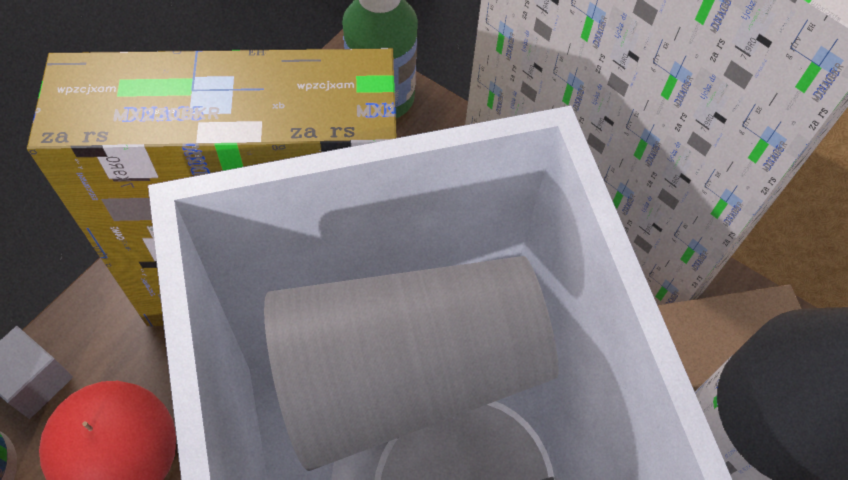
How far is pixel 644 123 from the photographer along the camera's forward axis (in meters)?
0.441

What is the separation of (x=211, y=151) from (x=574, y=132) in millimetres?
173

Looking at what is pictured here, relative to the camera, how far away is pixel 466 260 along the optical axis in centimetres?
48.7

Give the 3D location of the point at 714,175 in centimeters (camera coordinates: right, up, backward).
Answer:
(15.2, 3.4, -42.6)

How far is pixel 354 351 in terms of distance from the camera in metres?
0.320

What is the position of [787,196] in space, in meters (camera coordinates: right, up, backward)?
(0.414, 0.050, -0.924)

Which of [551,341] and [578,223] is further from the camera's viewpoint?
[578,223]

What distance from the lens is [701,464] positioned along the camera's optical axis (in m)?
0.309

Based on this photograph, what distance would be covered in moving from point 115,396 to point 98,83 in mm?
185

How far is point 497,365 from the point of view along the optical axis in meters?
0.329

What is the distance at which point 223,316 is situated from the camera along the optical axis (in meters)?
0.457

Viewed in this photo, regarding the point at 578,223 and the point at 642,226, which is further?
the point at 642,226

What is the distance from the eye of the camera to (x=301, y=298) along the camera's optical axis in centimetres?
33.7

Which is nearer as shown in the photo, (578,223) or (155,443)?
(578,223)

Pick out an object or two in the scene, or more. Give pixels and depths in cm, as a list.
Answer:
- cup [403,352]: 32.1 cm
- block [28,373]: 50.7 cm

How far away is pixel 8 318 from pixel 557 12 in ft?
4.719

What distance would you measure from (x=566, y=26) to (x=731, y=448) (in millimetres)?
231

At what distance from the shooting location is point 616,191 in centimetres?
49.9
